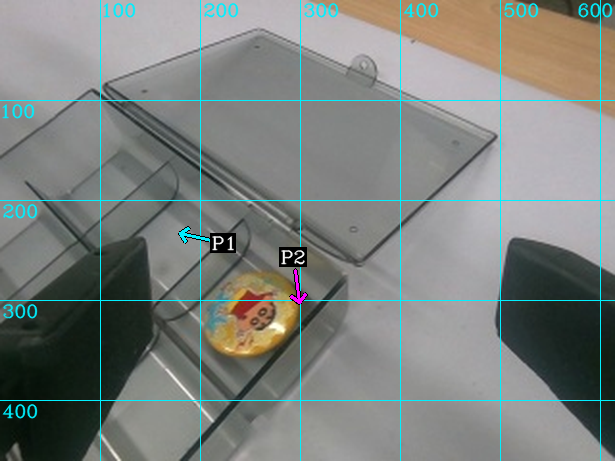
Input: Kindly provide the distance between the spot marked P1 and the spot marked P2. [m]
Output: 0.080 metres
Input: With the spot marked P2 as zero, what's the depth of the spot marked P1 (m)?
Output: 0.035 metres
